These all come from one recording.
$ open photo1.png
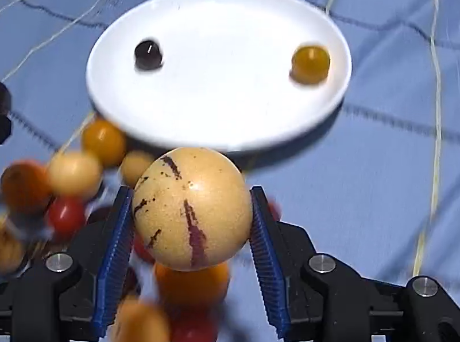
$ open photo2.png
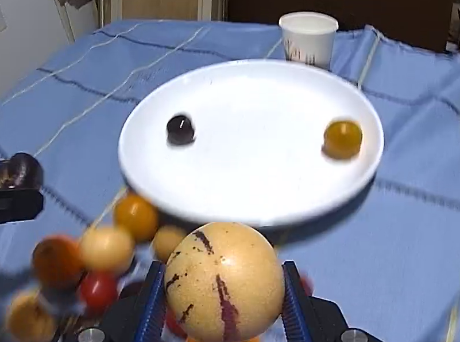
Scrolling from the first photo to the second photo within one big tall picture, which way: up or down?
Up.
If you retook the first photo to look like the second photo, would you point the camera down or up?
Up.
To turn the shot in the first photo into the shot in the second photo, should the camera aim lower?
No.
